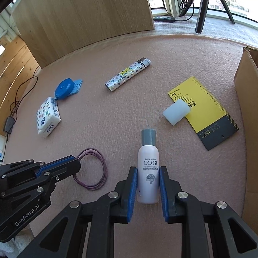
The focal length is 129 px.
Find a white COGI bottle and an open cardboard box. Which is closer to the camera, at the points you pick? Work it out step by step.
White COGI bottle: pixel (148, 157), depth ≈ 11.5 cm
Open cardboard box: pixel (255, 122), depth ≈ 9.2 cm
Comparison: 9.2 < 11.5
Answer: open cardboard box
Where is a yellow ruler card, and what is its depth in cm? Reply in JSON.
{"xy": [205, 109], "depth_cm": 14.3}
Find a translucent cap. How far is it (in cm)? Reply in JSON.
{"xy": [176, 112], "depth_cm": 14.0}
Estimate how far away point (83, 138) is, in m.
0.174
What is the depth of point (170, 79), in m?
0.171
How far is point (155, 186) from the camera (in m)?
0.109
